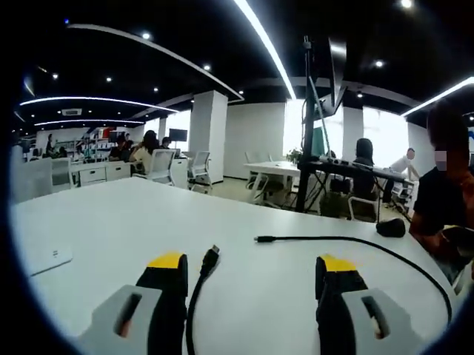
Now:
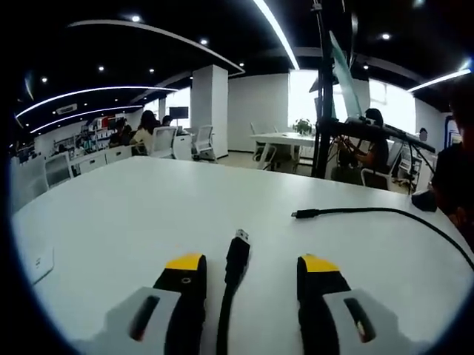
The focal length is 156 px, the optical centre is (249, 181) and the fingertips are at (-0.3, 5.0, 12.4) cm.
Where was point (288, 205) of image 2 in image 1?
[255, 232]
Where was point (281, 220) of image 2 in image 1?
[245, 242]
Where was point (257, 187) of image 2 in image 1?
[234, 217]
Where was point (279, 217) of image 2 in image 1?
[247, 240]
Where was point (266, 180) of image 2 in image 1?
[242, 211]
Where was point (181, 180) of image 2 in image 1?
[171, 203]
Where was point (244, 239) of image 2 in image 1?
[215, 251]
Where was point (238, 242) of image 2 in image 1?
[210, 252]
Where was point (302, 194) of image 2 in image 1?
[269, 224]
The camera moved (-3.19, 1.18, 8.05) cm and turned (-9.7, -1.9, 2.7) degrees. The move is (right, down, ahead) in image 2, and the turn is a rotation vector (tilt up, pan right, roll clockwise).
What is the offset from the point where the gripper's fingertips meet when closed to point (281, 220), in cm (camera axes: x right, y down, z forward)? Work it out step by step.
In image 1: (245, 242)
Lens distortion: small
With the camera's turn undone = (245, 242) rotated by (9.7, 1.9, -2.7) degrees = (252, 213)
Parallax in x = 252 - 281 = -29 px
Pixels from centre = 252 - 249 = 3 px
Depth = (focal length · move right - pixels from centre · move ahead) / parallax = (156 · (-3.19) - 3 · 8.05) / (-29) = (-497.64 - 24.15) / (-29) = -521.79 / (-29) = 18.0 cm
Right of the camera ≈ 3.8 cm
Down from the camera ≈ 4.7 cm
From the fingertips = (right, down, depth) - fingertips = (3.8, 4.7, 18.0) - (-0.3, 5.0, 12.4) = (4.1, -0.3, 5.6) cm
Between the fingers? no
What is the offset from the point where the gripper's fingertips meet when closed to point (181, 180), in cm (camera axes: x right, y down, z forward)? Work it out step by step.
In image 1: (171, 203)
Lens distortion: small
With the camera's turn undone = (171, 203) rotated by (9.7, 1.9, -2.7) degrees = (179, 180)
Parallax in x = 179 - 181 = -2 px, too small to triangulate
Estimated depth ≈ 31.6 cm
Right of the camera ≈ -14.8 cm
Down from the camera ≈ -0.3 cm
From the fingertips = (right, down, depth) - fingertips = (-14.8, -0.3, 31.6) - (-0.3, 5.0, 12.4) = (-14.5, -5.3, 19.2) cm
Between the fingers? no
